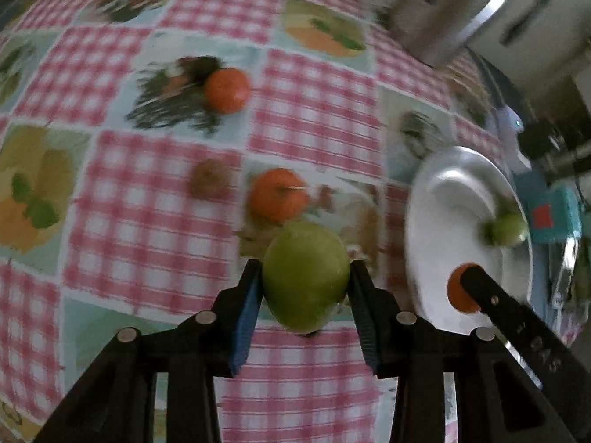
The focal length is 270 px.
Horizontal move in the image needed to bring the green apple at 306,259 to the metal bowl at 459,190: right.
depth from camera, the green apple vs the metal bowl at 459,190: closer
Looking at the image, the metal bowl at 459,190 is positioned relative to the green apple in this vertical direction: up.
